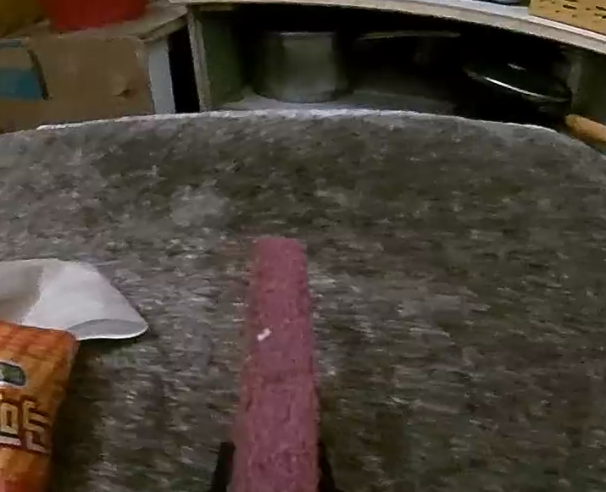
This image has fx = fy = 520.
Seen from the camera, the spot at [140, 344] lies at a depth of 8.2 inches.
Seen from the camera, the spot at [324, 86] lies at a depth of 32.3 inches.
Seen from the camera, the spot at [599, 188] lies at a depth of 12.1 inches.
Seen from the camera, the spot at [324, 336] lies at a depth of 8.4 inches.
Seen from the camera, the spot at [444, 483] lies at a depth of 6.1 inches.
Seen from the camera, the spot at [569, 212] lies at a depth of 11.2 inches.
